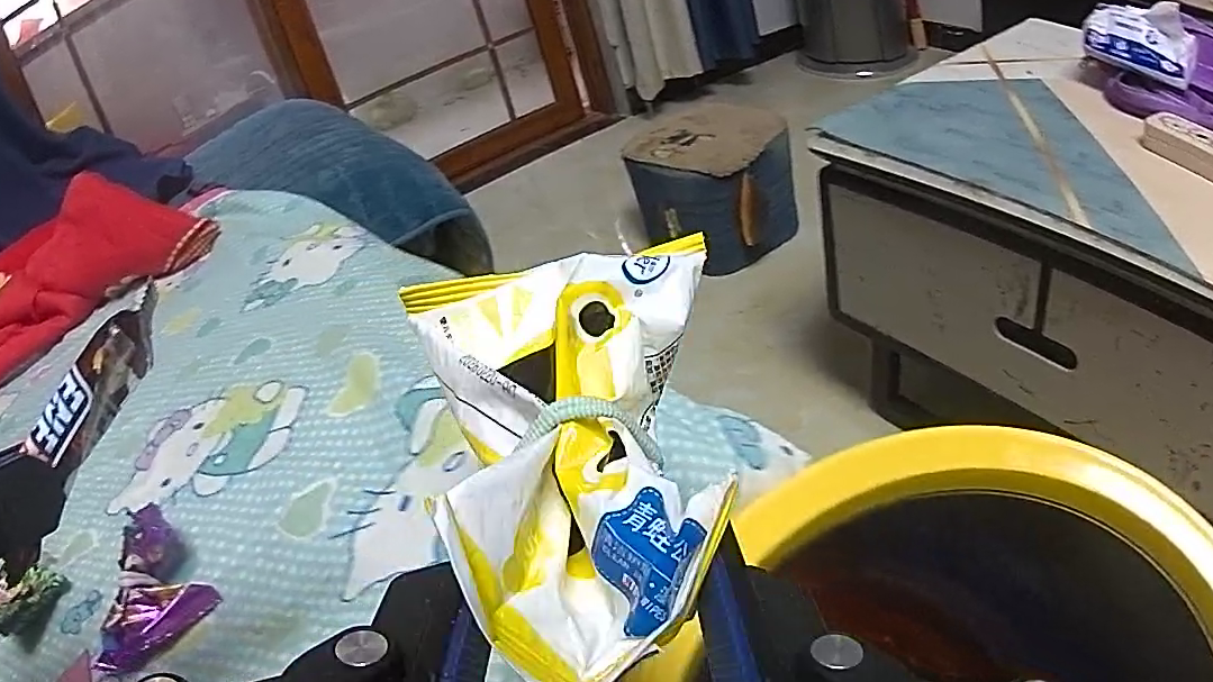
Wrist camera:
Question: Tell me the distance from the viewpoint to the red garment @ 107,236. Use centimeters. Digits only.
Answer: 51.7

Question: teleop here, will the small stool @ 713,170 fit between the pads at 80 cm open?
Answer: yes

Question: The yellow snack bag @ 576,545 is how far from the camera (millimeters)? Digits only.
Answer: 100

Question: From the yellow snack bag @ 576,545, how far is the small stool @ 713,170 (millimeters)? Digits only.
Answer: 1153

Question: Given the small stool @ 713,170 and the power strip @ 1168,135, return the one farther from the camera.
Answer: small stool

